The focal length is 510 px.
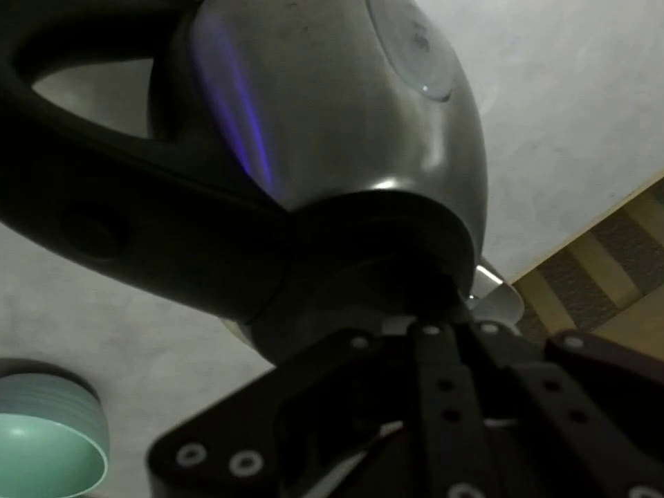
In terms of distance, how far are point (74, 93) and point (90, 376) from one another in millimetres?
303

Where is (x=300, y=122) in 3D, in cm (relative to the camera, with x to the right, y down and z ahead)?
(-0.9, -3.8, 15.3)

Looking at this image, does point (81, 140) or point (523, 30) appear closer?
point (81, 140)

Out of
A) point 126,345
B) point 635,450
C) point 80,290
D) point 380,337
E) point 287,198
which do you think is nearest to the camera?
point 635,450

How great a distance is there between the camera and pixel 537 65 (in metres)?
0.356

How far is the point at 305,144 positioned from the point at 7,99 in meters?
0.080

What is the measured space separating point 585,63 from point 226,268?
327 millimetres

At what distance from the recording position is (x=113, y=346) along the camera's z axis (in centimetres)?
49.5

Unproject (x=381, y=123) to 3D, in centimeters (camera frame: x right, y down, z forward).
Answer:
(1.5, -3.8, 15.2)

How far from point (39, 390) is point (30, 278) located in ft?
0.367

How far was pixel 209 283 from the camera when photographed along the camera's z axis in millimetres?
154

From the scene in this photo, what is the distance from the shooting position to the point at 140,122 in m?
0.356

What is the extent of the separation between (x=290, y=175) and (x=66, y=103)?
0.265m

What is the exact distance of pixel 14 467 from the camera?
0.518 m

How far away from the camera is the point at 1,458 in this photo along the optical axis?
1.668 ft

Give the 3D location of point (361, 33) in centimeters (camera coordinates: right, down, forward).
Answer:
(0.9, -6.8, 16.1)

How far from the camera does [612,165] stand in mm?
414

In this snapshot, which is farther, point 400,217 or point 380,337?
point 400,217

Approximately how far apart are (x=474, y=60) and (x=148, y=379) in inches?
17.03

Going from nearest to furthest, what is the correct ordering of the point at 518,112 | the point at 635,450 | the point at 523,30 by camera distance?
1. the point at 635,450
2. the point at 523,30
3. the point at 518,112

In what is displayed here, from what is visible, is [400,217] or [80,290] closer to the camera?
[400,217]

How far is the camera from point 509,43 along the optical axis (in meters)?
0.345

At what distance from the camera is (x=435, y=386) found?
0.316 feet
